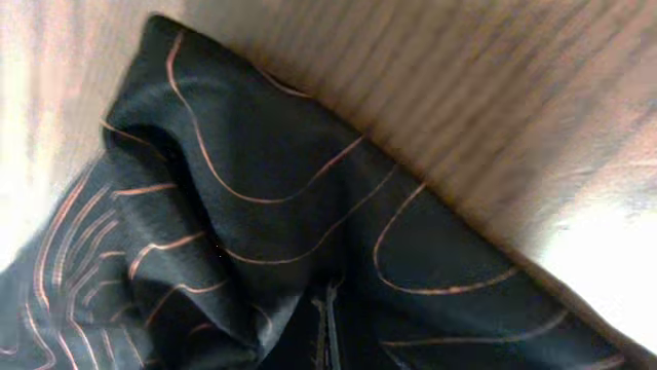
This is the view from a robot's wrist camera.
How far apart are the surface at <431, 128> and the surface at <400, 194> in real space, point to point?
18 millimeters.
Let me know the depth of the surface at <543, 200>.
75 millimeters.
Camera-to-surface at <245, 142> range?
95 millimeters.
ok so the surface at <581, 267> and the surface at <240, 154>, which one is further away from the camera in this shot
The surface at <240, 154>.
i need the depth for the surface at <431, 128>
81 millimeters.
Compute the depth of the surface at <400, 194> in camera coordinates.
85 millimeters.
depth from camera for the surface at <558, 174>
73 millimeters.
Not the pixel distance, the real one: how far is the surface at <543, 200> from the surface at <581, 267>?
18 millimeters.
